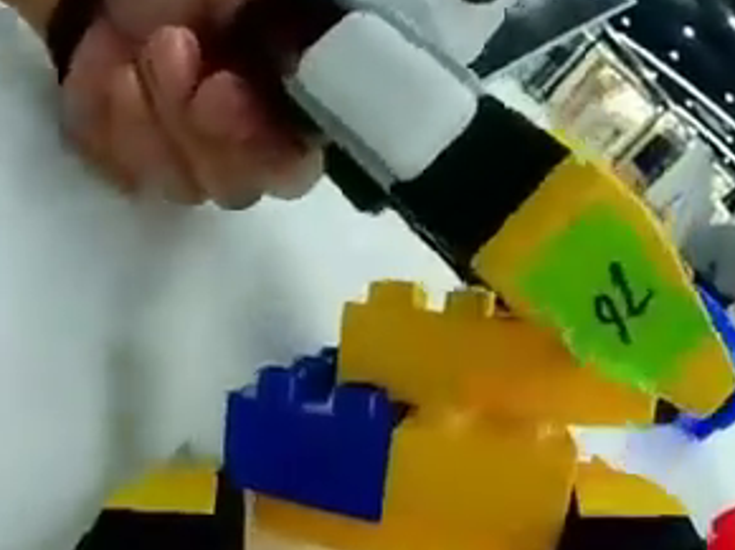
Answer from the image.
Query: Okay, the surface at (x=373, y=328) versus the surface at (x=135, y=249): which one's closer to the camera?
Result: the surface at (x=373, y=328)
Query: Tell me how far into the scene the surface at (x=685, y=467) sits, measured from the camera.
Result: about 31.8 centimetres
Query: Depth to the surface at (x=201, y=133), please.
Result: about 12.5 centimetres
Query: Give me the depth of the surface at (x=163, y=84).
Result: about 12.5 centimetres
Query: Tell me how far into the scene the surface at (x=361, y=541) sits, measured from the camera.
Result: about 9.4 centimetres
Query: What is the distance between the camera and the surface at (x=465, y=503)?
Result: about 8.7 centimetres
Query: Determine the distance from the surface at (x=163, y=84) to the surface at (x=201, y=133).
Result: about 1.8 centimetres
